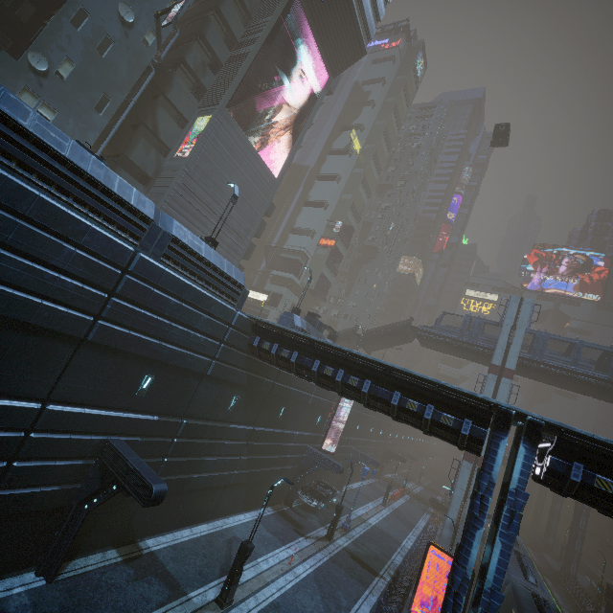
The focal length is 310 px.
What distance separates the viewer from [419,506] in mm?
44531

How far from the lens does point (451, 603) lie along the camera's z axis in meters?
9.60

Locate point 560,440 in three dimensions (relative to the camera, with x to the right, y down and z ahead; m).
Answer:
(8.15, 4.28, 9.83)

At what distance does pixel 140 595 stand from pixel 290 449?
13.7 meters

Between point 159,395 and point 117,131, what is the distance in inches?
778

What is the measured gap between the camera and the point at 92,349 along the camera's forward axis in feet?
36.5

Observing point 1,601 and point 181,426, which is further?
point 181,426

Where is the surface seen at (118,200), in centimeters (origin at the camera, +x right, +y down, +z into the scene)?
(-677, -381, 1102)

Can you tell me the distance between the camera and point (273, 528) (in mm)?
21188

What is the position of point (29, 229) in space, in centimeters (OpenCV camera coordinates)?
(-799, -222, 883)

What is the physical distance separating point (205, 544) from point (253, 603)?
4.00 m

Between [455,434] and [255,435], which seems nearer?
[455,434]

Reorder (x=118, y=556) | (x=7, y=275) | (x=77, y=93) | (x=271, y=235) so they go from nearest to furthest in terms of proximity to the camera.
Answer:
(x=7, y=275)
(x=118, y=556)
(x=77, y=93)
(x=271, y=235)

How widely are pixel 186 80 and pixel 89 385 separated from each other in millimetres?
26088

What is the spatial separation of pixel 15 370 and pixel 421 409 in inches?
551

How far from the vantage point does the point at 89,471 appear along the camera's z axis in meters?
11.8

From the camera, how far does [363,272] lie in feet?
229

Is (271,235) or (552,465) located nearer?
(552,465)

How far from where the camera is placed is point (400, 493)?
44.8m

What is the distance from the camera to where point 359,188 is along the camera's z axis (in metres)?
58.2

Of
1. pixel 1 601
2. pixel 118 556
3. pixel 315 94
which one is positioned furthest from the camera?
pixel 315 94

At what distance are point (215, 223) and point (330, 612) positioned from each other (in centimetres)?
2720

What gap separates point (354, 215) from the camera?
58625 millimetres
